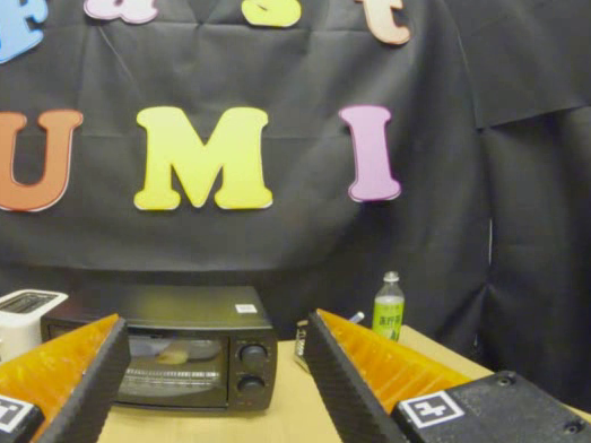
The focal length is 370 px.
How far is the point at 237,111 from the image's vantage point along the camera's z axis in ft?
3.017

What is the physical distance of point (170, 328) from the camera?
421 millimetres

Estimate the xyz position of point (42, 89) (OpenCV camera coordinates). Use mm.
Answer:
(-651, -392, 744)

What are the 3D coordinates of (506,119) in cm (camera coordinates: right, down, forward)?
(66.5, -32.5, 96.0)

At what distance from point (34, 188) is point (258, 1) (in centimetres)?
89.7

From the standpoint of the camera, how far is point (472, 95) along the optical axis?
1.077 m

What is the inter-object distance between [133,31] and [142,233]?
65.2cm

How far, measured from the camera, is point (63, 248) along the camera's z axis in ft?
2.412

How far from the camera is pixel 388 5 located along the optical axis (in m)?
1.048

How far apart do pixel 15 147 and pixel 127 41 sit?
456 millimetres

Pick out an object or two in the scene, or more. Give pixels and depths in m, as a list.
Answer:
- white toaster (12,322): 0.395 m
- green bottle (388,306): 0.664 m
- toaster oven (177,353): 0.428 m

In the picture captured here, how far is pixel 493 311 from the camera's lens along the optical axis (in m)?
1.015

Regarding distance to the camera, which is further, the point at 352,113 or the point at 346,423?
the point at 352,113

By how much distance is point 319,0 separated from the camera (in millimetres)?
996

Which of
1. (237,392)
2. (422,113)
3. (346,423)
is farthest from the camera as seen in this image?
(422,113)

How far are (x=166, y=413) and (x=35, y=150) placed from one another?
2.467 feet

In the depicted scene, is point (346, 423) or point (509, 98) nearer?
point (346, 423)

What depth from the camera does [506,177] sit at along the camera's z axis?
988mm
